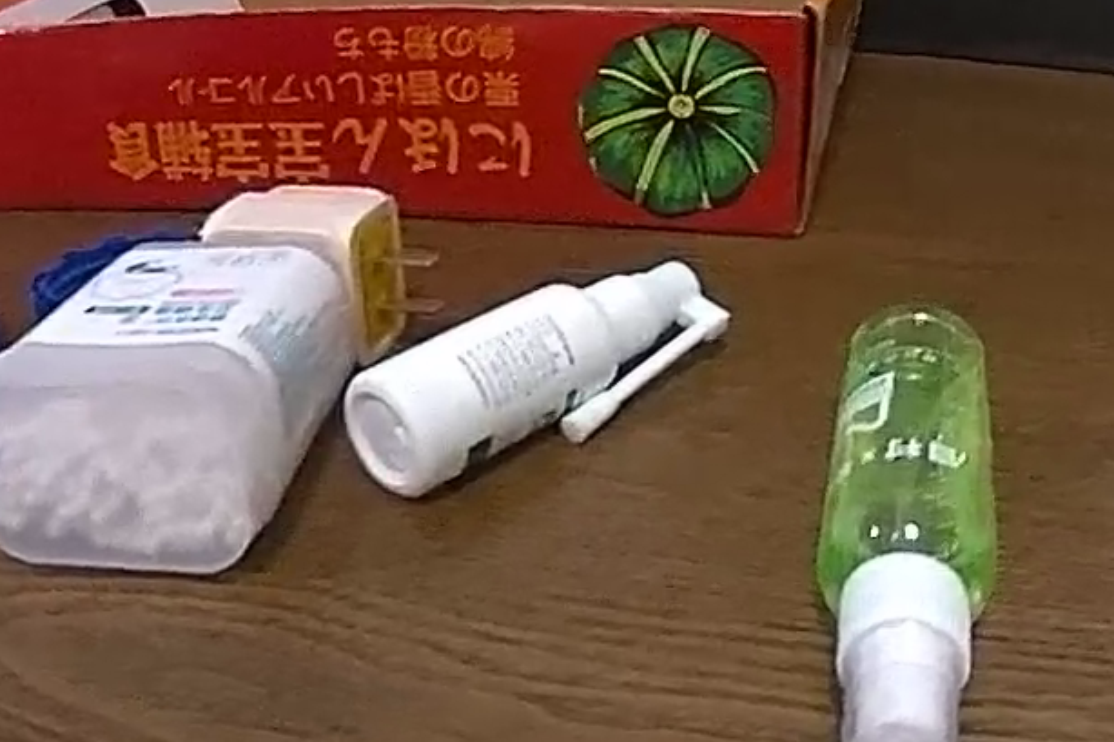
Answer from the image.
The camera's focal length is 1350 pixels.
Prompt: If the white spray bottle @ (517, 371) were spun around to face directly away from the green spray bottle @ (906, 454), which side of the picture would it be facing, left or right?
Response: Left.

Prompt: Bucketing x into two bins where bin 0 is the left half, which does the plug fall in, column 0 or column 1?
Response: Column 0.

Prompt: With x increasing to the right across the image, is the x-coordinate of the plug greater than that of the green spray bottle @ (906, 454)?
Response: No.

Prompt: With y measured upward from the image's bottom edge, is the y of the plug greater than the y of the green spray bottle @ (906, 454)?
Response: Yes.

